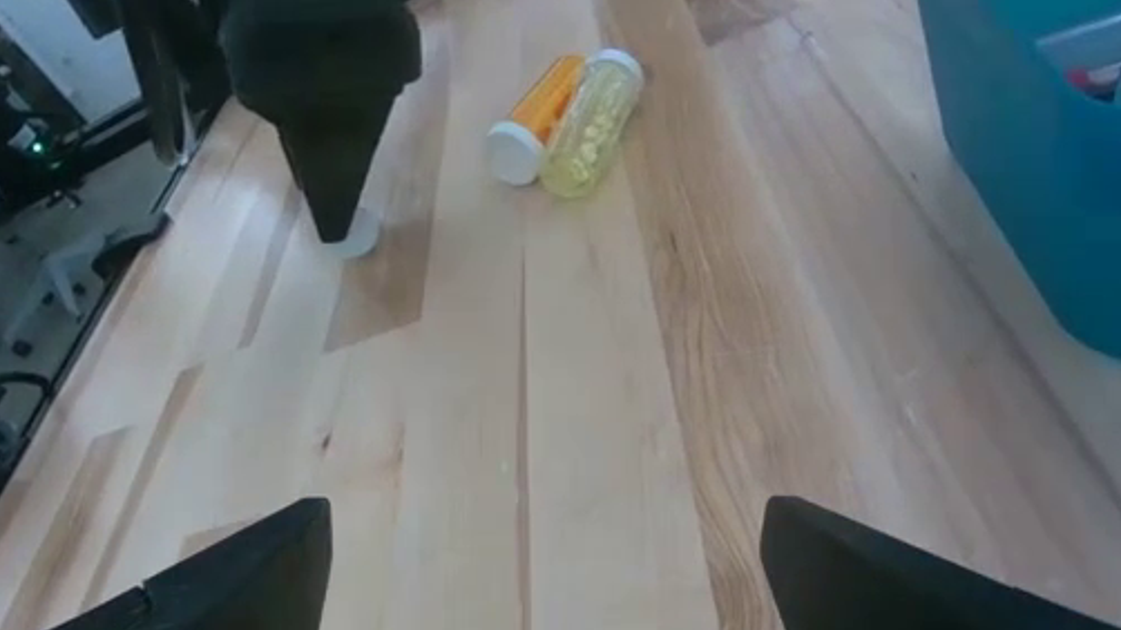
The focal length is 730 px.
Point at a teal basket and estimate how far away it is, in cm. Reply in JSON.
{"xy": [1075, 164], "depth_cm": 12.3}
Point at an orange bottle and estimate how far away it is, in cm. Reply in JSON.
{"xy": [519, 135], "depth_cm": 29.1}
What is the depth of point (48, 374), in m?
0.42
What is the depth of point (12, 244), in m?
3.53
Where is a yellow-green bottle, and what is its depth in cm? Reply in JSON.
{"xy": [583, 141], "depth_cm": 28.7}
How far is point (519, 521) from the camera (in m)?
0.20
